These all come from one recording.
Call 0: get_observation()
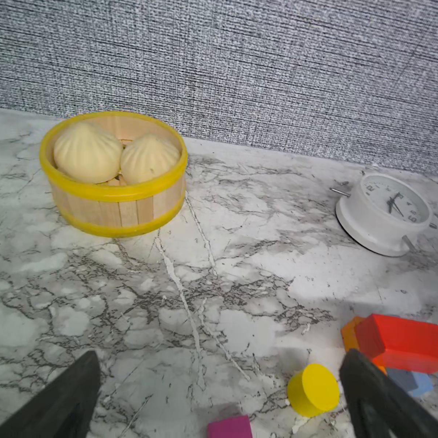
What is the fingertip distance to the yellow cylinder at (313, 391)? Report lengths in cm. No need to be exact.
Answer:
13 centimeters.
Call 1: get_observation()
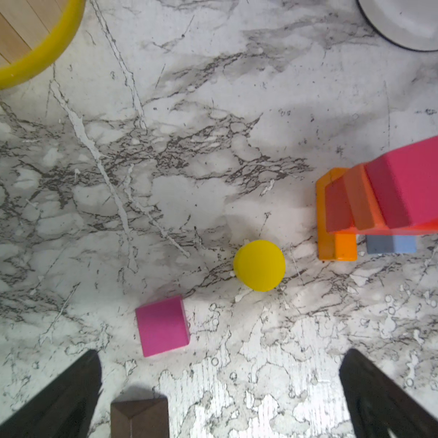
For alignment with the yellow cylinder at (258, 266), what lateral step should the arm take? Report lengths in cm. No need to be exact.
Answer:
Right: 3 centimeters.
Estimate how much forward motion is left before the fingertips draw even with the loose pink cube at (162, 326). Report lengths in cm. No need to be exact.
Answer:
5 centimeters.
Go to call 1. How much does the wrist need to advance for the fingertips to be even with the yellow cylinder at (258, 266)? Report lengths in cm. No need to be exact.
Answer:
6 centimeters.
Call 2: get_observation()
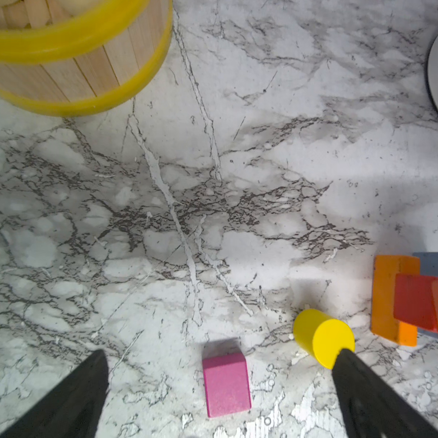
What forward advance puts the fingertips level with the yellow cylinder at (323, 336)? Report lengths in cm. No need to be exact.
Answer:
5 centimeters.
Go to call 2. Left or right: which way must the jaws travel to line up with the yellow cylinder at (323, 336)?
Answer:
Right.
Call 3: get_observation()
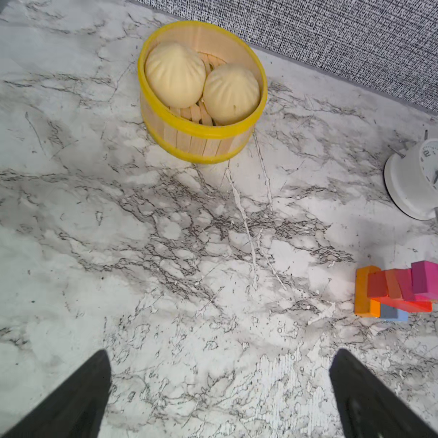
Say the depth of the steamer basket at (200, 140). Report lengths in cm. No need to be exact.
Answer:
29 centimeters.
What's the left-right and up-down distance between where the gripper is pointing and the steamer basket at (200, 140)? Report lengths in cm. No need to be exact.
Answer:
Left: 2 centimeters, up: 4 centimeters.
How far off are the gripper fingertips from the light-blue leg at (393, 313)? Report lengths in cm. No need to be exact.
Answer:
31 centimeters.
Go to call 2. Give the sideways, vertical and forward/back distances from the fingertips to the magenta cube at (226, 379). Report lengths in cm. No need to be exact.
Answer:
Right: 1 centimeter, down: 7 centimeters, forward: 4 centimeters.
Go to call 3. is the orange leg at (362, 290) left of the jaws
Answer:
No.
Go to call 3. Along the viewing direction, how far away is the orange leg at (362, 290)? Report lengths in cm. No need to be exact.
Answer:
32 centimeters.
